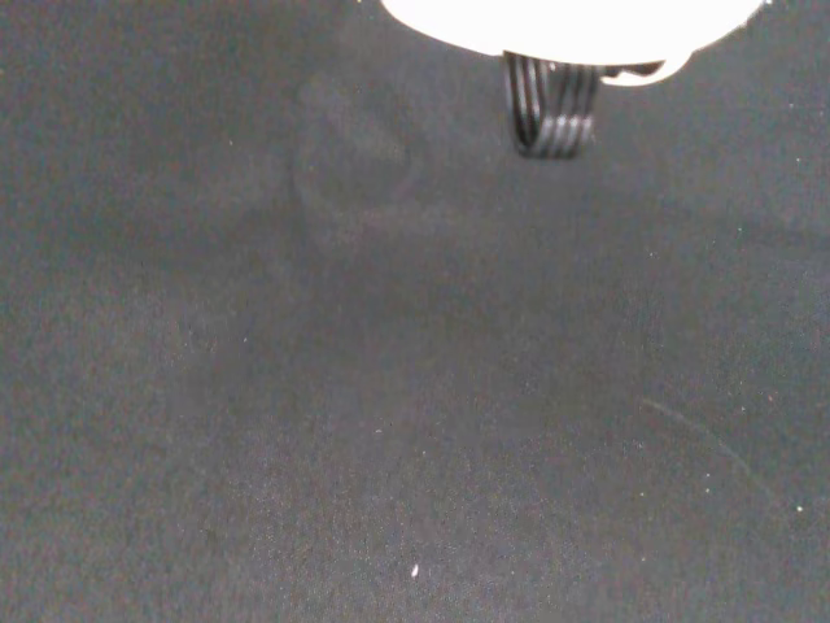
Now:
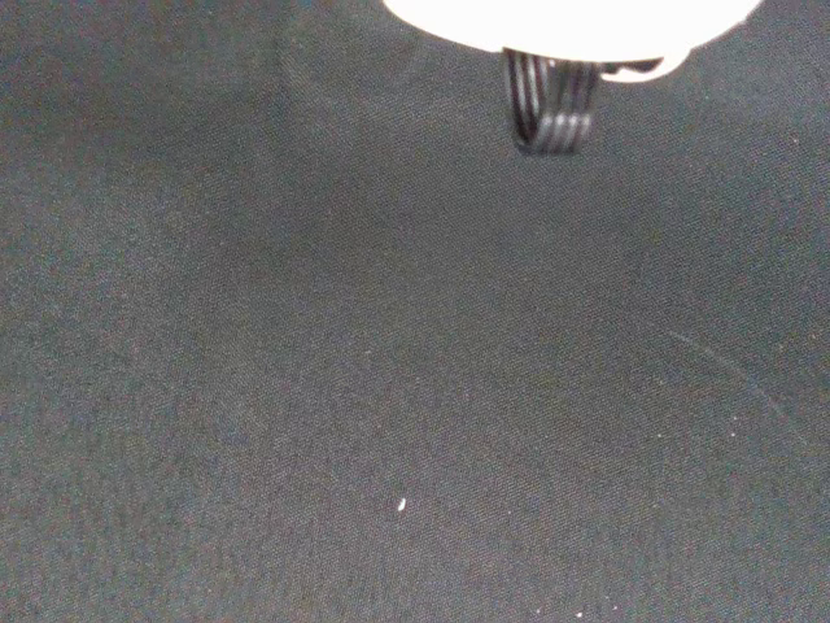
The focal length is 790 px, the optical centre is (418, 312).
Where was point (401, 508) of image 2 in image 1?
[414, 574]
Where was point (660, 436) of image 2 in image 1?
[643, 495]
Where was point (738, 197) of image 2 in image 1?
[694, 281]
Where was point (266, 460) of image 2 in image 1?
[290, 535]
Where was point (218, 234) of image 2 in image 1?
[242, 332]
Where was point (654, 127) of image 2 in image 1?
[617, 224]
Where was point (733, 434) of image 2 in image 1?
[707, 490]
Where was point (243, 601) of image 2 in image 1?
out of view
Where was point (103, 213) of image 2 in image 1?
[139, 319]
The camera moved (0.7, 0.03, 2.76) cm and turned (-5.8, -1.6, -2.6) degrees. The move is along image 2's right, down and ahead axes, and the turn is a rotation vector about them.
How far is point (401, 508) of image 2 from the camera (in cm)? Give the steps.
Match in image 1: (414, 574)
Lens distortion: small
With the camera's turn undone = (414, 574) rotated by (5.8, 1.6, 2.6) degrees = (426, 488)
Parallax in x = 426 - 401 = 25 px
Pixels from centre = 426 - 418 = 8 px
Depth = (focal length * move right - pixels from centre * move ahead) / parallax = (790 * 0.7 - 8 * 2.76) / 25 = (553 - 22.08) / 25 = 530.92 / 25 = 21.2 cm
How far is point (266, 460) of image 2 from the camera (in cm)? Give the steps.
Match in image 1: (290, 535)
Lens distortion: small
With the camera's turn undone = (290, 535) rotated by (5.8, 1.6, 2.6) degrees = (307, 445)
Parallax in x = 307 - 266 = 41 px
Pixels from centre = 307 - 418 = -111 px
Depth = (focal length * move right - pixels from centre * move ahead) / parallax = (790 * 0.7 - (-111) * 2.76) / 41 = (553 - (-306.36)) / 41 = 859.36 / 41 = 21.0 cm
